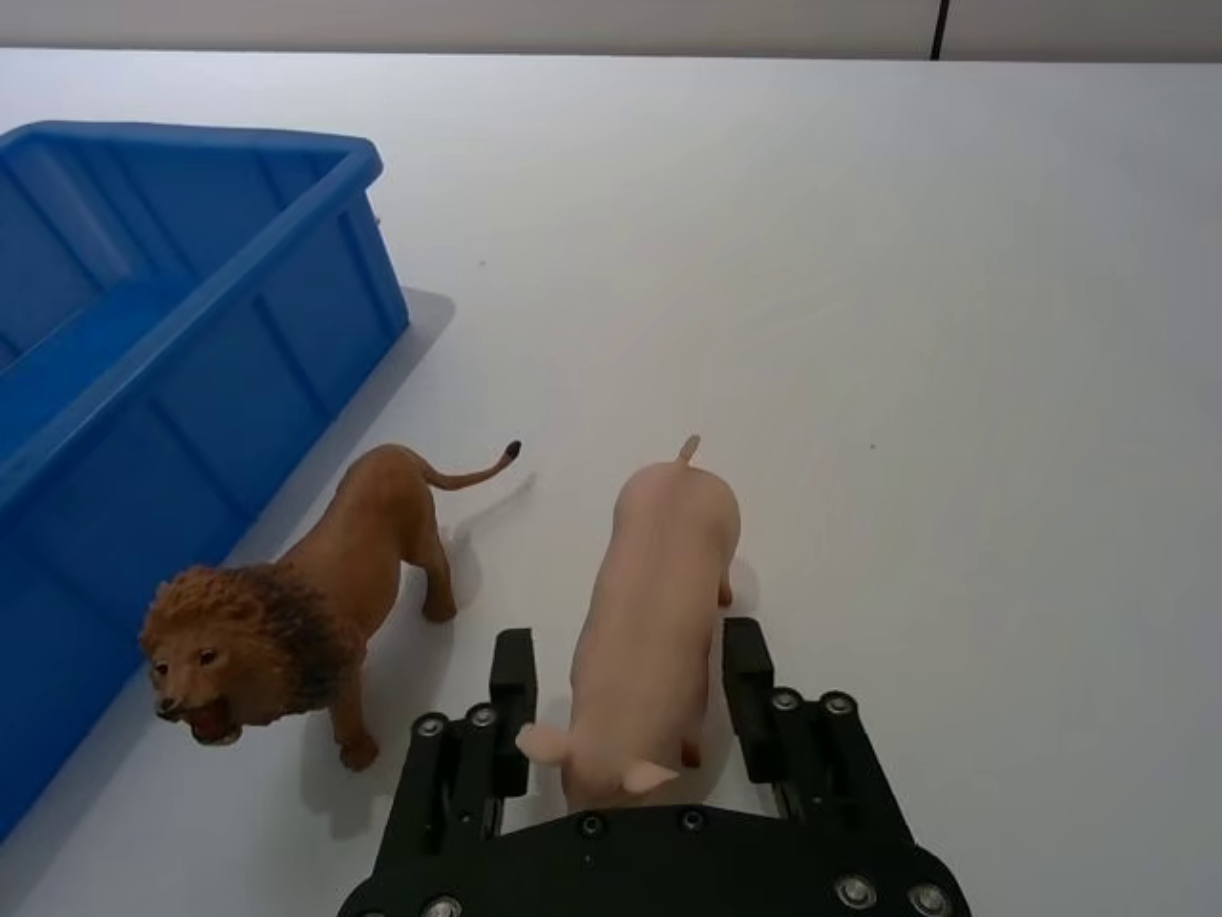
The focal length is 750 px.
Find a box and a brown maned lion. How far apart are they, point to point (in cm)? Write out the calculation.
Box: at (193, 384), depth ≈ 20.8 cm
Brown maned lion: at (306, 610), depth ≈ 15.0 cm
Difference across the image ≈ 7.5 cm
Depth difference = 20.8 - 15.0 = 5.8 cm
Distance = √(difference across the image² + depth difference²) = √(7.5² + 5.8²) = 9.5 cm
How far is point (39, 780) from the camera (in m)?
0.190
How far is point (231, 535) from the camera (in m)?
0.236
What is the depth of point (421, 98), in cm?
45.6
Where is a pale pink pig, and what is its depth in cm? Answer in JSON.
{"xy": [650, 610], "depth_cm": 16.1}
